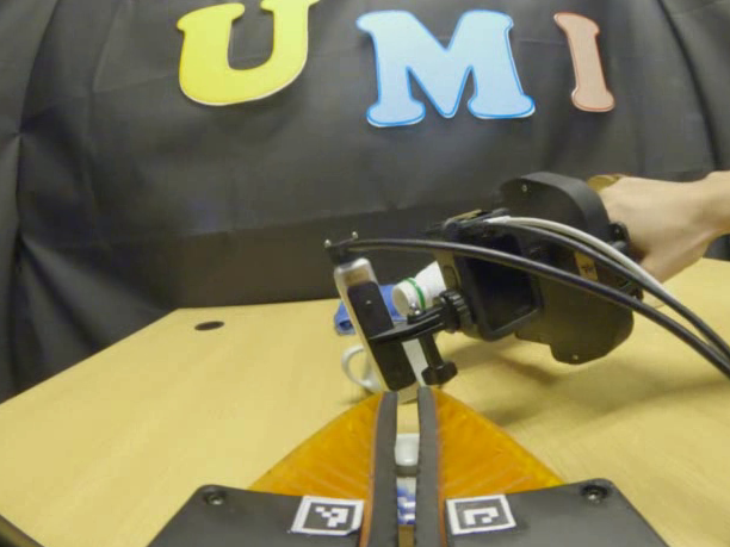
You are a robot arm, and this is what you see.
### how far is point 106,143 from point 291,259 in real life
Tell me briefly.
Straight-line distance, point 291,259 to point 106,143: 22.4 inches.

### From point 397,75, how far is point 288,232? Tell me briefly.
Between point 397,75 and point 288,232, the distance is 17.6 inches.

### 15 inches: is point 106,143 farther than that from the camera?
yes

### What distance separates point 291,259 from the camera? Tell me briefly.
Point 291,259 sits 31.4 inches from the camera.

### Depth reading at point 288,232? Answer in a sentence.
Seen from the camera, point 288,232 lies at a depth of 30.5 inches.

### Please tell me the depth of point 561,134 as seen from the camera. Tell me briefly.
The z-distance from the camera to point 561,134 is 28.7 inches.

### Estimate the distance between the camera and point 317,95. Answer in a sentence.
As far as I can tell, point 317,95 is 28.1 inches from the camera.

### camera to point 372,113 distance pls
Tell me briefly.
The range from the camera to point 372,113 is 28.4 inches.

